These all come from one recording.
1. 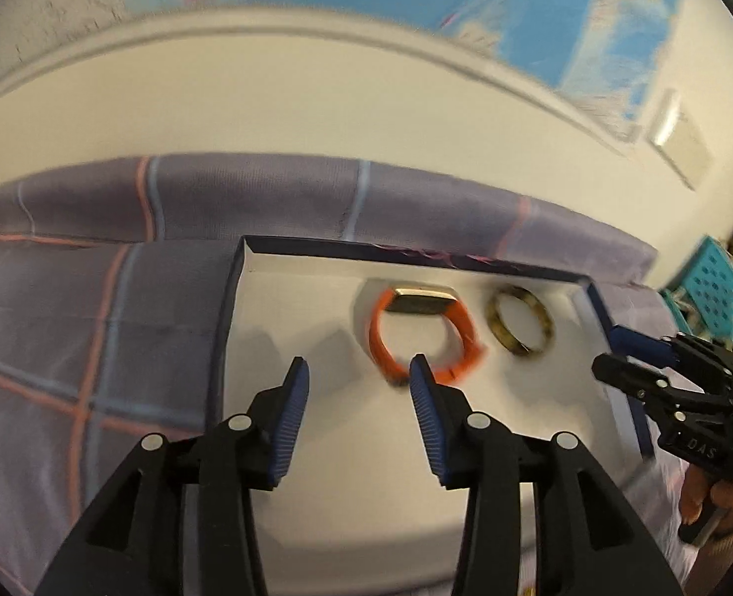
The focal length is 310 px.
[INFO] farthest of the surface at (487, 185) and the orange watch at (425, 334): the surface at (487, 185)
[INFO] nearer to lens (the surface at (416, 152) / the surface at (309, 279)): the surface at (309, 279)
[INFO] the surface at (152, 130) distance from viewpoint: 16 cm
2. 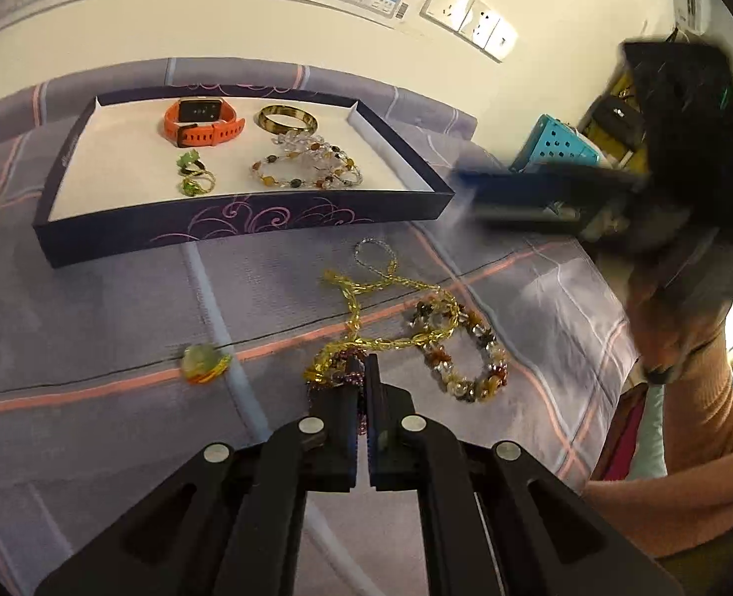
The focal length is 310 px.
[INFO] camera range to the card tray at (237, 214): 15 cm
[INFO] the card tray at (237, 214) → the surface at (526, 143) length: 93 cm
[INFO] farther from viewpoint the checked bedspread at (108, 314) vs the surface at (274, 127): the surface at (274, 127)
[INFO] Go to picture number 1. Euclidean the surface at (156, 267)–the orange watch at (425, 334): 18 cm
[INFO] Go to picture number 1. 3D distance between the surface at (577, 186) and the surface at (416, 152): 20 cm
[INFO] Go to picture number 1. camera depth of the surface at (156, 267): 16 cm
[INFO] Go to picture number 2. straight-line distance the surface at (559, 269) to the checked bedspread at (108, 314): 42 cm
